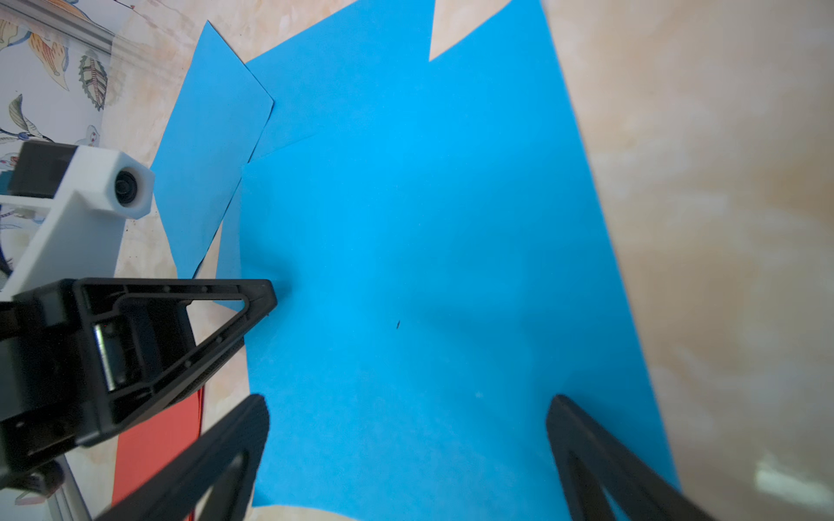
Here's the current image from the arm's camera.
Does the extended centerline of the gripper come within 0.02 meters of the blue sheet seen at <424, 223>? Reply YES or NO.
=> NO
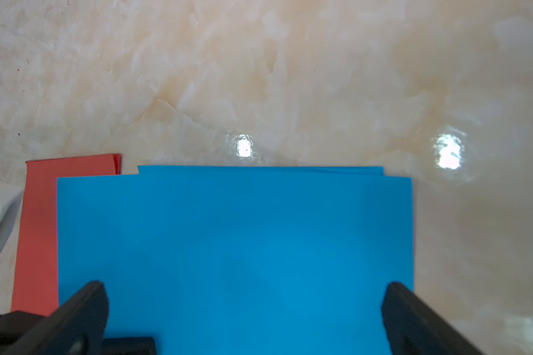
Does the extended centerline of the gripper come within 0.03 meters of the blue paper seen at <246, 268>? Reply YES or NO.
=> NO
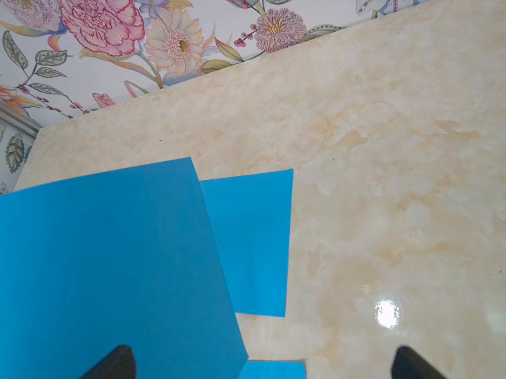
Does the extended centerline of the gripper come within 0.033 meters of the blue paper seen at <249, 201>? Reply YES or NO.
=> NO
